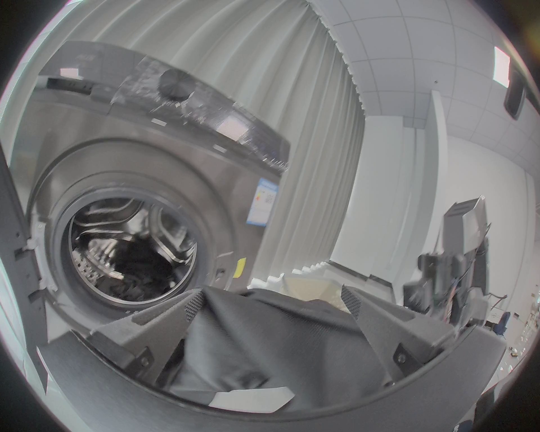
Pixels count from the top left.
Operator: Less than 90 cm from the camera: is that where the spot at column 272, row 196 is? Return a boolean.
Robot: True
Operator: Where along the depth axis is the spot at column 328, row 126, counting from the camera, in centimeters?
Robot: 121.4 cm.
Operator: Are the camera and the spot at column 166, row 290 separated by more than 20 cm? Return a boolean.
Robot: True
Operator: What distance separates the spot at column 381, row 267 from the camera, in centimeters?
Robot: 191.0 cm.
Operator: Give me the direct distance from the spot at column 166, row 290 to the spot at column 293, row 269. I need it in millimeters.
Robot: 1361 mm.
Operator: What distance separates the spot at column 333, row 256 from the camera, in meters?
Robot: 2.322 m.
